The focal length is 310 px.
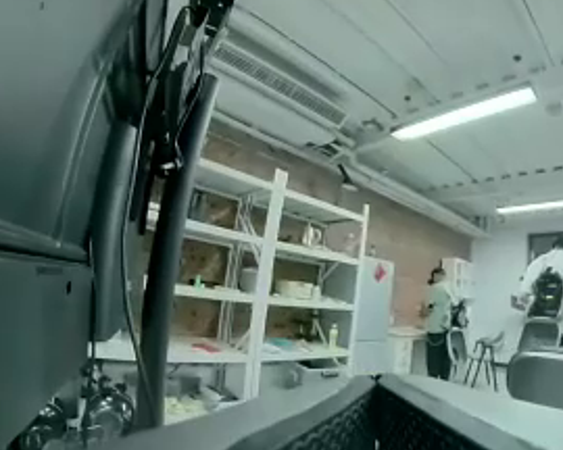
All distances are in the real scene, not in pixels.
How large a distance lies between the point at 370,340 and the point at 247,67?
266.0 centimetres

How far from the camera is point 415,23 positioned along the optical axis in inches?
69.61

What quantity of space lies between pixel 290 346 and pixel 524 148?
10.620 feet

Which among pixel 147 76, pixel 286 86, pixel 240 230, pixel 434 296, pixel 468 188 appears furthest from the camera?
pixel 468 188

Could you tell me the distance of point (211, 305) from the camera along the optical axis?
2.73 m

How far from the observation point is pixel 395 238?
4205 millimetres

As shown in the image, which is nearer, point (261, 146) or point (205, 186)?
point (205, 186)

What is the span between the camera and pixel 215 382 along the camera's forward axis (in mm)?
2604

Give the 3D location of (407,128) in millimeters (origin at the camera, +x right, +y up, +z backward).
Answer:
(1005, 814, -2376)

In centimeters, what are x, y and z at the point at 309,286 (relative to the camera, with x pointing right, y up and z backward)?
(23.7, -54.6, -277.0)

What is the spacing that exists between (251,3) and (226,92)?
2.438ft

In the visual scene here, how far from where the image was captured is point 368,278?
2.97 m

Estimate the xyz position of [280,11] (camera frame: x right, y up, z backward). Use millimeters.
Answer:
(-76, 1477, -1991)

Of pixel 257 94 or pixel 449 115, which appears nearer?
pixel 449 115

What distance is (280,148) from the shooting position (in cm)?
328.6

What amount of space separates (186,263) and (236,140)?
1.22 meters

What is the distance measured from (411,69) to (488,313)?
182.10 inches

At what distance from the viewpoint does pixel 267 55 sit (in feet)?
7.88

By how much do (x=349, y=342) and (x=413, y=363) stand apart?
5.196 ft

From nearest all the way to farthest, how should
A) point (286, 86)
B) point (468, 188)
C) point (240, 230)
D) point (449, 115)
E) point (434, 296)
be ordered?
point (449, 115) → point (286, 86) → point (240, 230) → point (434, 296) → point (468, 188)

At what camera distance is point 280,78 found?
2382mm

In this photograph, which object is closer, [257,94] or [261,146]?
[257,94]

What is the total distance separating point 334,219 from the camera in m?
3.18
